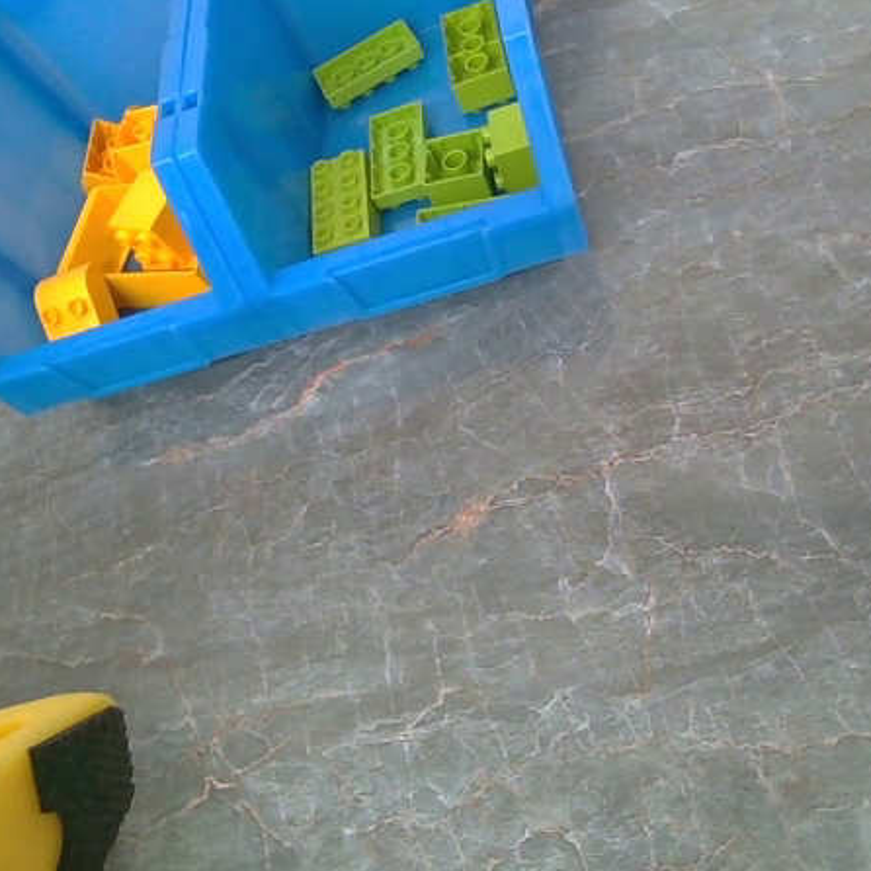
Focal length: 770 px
**Question:** Going by the photo, to move the lime green bricks located at x=414, y=147 to where the orange bricks located at x=124, y=235 is, would you go right or left? Answer in JSON.
**Answer:** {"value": "left"}

**Question:** Direction check: does moving the blue bin located at x=397, y=274 to the orange bricks located at x=124, y=235 mean going left or right in the image? Answer in JSON.
**Answer:** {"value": "left"}

**Question:** With a forward move of 61 cm, do the fingertips end up short of where they'd be level with the orange bricks located at x=124, y=235? Answer in JSON.
**Answer:** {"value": false}

